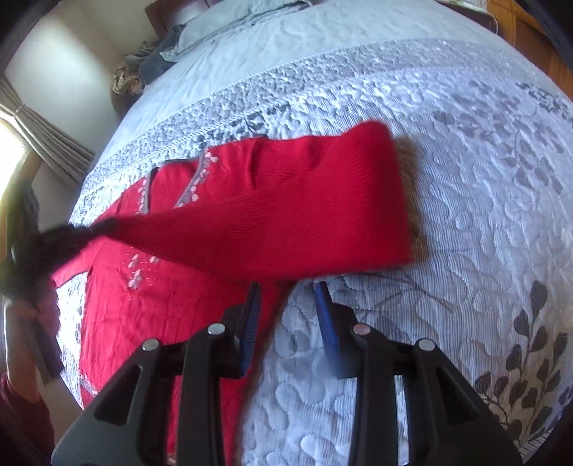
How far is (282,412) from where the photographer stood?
0.130 metres

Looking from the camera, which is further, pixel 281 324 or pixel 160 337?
pixel 160 337

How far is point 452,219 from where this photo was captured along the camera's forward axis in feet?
0.451

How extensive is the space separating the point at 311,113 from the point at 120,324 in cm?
40.9

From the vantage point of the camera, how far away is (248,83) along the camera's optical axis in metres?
0.393

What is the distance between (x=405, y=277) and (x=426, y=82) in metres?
0.272

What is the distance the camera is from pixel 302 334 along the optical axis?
157mm

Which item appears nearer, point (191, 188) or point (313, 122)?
point (313, 122)

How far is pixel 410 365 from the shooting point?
0.208 feet

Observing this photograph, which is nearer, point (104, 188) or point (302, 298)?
point (302, 298)

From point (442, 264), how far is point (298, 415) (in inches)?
6.13

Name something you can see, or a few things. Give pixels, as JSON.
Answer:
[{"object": "garment", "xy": [272, 215]}]

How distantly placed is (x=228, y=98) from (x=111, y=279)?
428mm

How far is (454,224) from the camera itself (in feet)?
0.444

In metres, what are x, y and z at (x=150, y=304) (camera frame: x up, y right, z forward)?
(-0.087, -0.174, 0.229)

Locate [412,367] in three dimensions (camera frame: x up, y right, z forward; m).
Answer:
(-0.050, 0.048, 0.062)

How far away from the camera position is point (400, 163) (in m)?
0.174

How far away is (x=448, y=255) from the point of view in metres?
0.130
